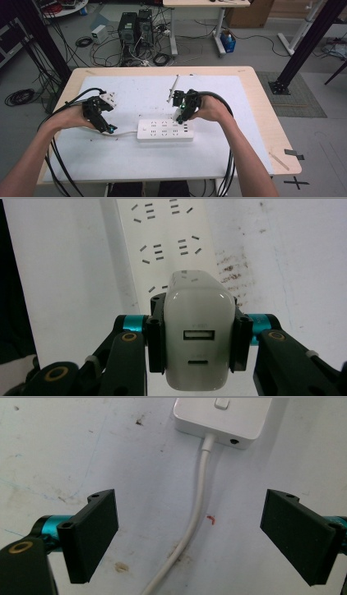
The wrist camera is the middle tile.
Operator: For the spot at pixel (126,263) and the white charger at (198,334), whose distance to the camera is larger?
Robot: The spot at pixel (126,263) is the farther one.
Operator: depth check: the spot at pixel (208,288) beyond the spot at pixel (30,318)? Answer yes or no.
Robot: no
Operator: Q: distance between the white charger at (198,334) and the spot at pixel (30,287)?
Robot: Looks like 21.6 centimetres.
